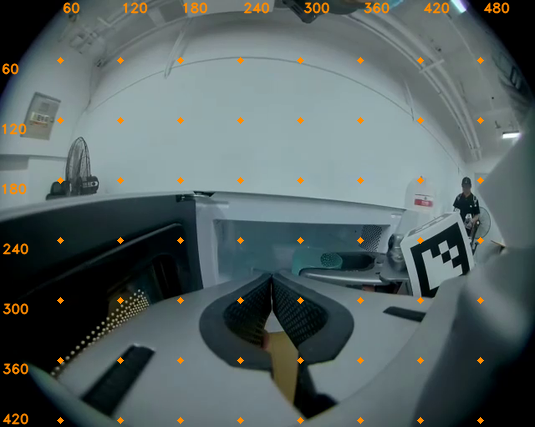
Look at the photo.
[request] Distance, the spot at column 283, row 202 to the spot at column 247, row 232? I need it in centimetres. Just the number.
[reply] 29.6
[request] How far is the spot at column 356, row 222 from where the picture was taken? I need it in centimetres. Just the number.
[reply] 15.4
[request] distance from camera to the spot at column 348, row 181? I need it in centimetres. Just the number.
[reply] 14.1
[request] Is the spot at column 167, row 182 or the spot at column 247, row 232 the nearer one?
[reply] spot at column 167, row 182
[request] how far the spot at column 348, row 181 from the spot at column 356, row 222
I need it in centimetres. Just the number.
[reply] 5.8
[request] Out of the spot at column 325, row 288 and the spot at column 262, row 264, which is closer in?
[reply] spot at column 325, row 288
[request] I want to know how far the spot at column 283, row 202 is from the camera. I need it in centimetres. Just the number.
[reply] 13.6
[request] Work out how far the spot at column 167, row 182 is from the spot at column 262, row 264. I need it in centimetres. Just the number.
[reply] 30.0
